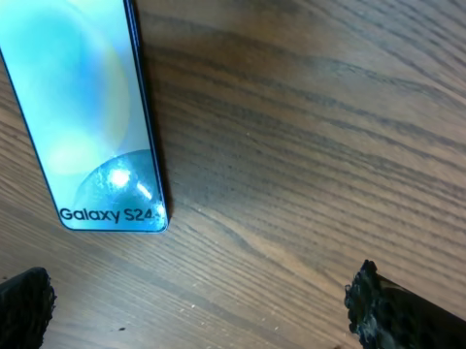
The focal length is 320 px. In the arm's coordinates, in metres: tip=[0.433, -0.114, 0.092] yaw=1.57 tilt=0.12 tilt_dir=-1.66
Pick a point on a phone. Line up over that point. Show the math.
Phone: at (66, 39)
Going straight down, the gripper lands at: (225, 162)
Offset right in the image: about -0.079 m
Offset up in the image: about 0.065 m
Image right, in the arm's axes = (cos(yaw), sin(yaw)) = (cos(1.57), sin(1.57)) = (0.001, 1.000)
Image up, in the arm's axes = (-sin(yaw), cos(yaw)) = (-1.000, 0.001)
Move = offset right * image right + offset up * image up = -0.079 * (0.001, 1.000) + 0.065 * (-1.000, 0.001) = (-0.065, -0.079) m
Target = tip + move = (0.433, -0.114) + (-0.065, -0.079) = (0.368, -0.193) m
Length of the move = sqrt((-0.065)^2 + (-0.079)^2) = 0.102 m
Lined up before the move (within 0.02 m)? 0.102 >= 0.02, so no
